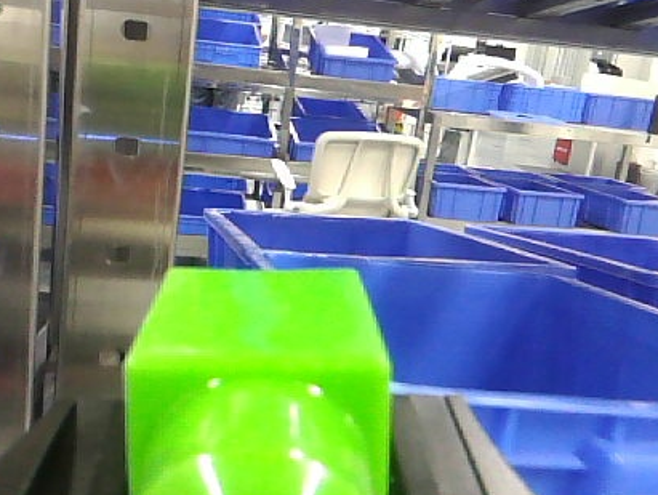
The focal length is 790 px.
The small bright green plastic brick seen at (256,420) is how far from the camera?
approx. 3.5 inches
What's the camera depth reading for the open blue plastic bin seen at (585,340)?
approx. 29.5 inches
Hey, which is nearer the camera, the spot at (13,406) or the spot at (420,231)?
the spot at (13,406)
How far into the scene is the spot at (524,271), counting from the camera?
approx. 31.5 inches
